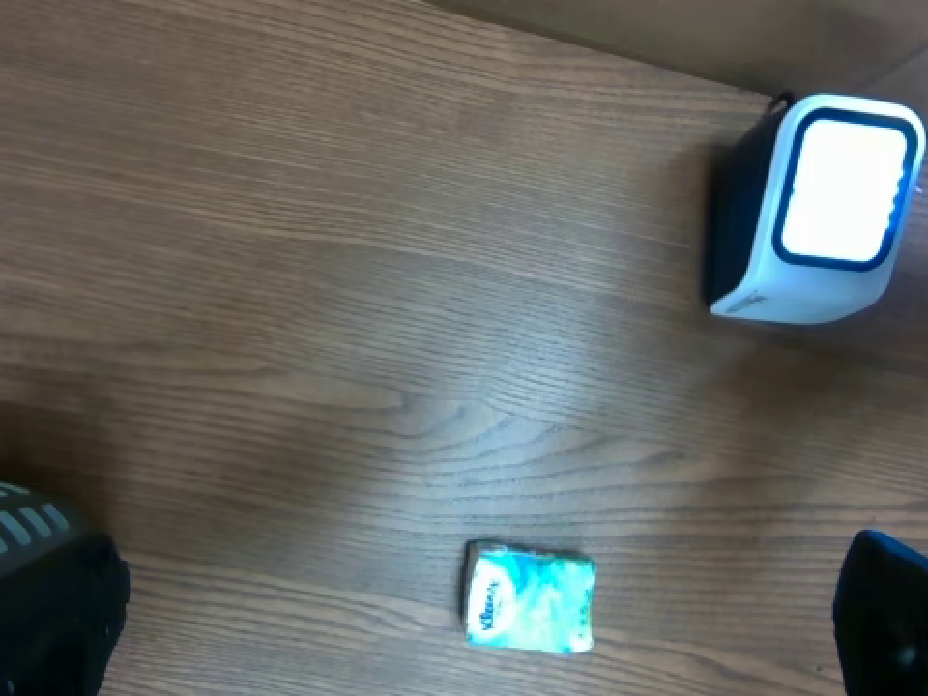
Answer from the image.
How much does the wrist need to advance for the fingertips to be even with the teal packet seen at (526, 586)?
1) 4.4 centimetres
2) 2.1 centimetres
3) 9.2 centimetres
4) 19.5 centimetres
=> 4
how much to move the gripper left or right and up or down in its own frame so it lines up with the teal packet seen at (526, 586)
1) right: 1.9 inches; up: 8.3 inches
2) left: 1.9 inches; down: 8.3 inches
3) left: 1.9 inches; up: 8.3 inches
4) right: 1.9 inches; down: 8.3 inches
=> 4
